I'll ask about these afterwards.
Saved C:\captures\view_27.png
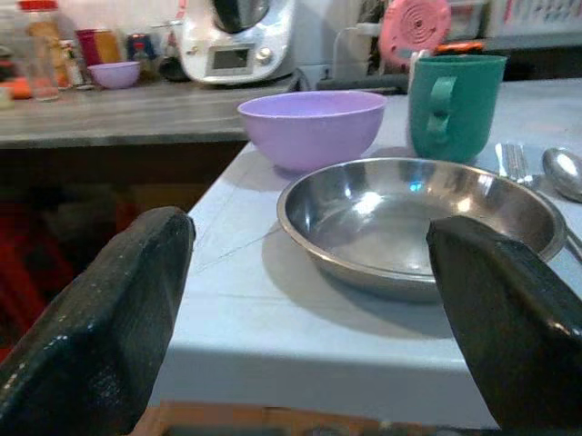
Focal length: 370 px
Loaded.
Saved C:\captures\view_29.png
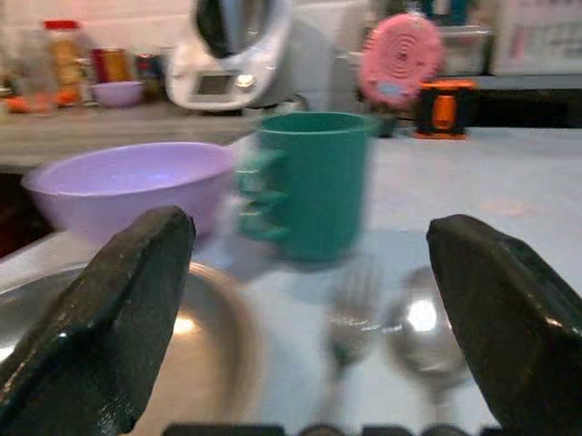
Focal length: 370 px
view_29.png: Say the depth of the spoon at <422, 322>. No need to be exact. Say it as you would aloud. Seventeen centimetres
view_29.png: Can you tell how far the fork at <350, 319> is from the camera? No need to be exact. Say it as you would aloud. Nineteen centimetres
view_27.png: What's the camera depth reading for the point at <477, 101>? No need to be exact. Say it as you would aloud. Thirty-one centimetres
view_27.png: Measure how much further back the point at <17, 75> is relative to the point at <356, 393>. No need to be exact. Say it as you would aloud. Ninety-four centimetres
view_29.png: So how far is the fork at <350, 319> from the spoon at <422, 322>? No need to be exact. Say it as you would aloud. Four centimetres
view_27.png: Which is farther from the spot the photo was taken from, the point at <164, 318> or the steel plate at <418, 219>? The steel plate at <418, 219>
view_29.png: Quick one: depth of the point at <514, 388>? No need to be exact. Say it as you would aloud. Seven centimetres
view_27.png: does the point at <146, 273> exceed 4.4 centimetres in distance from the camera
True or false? True
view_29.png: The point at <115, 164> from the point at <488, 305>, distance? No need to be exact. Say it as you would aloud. Thirty-two centimetres
